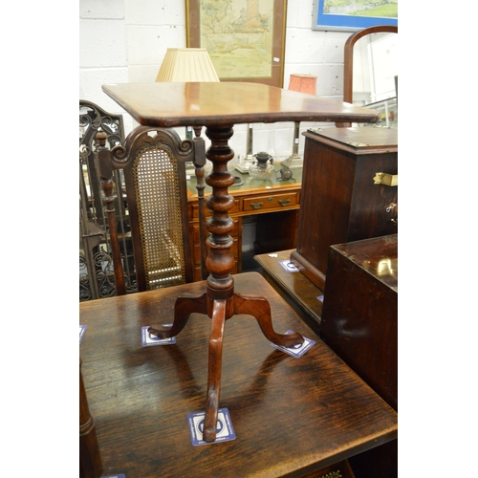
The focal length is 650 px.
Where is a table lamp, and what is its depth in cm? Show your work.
Position in the image: (301, 88)
Edge pixels: (291, 165), (304, 75)
Apparent span = sqrt((304 - 291)^2 + (165 - 75)^2) = 91 px
Physical span: about 42.9 cm
Depth = focal length * physical span / apparent span = 650 * 42.9 / 91 = 306.4 cm
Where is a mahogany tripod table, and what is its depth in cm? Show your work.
Position in the image: (220, 226)
Edge pixels: (211, 441), (226, 82)
Apparent span = sqrt((226 - 211)^2 + (441 - 82)^2) = 359 px
Physical span: about 76.1 cm
Depth = focal length * physical span / apparent span = 650 * 76.1 / 359 = 137.8 cm
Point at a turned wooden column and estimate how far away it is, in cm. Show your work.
Position in the image: (219, 215)
Edge pixels: (219, 127), (219, 297)
Apparent span = 297 - 127 = 170 px
Physical span: about 38.5 cm
Depth = focal length * physical span / apparent span = 650 * 38.5 / 170 = 147.2 cm
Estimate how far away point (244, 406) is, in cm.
142.4
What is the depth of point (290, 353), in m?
1.597
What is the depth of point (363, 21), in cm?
332.5
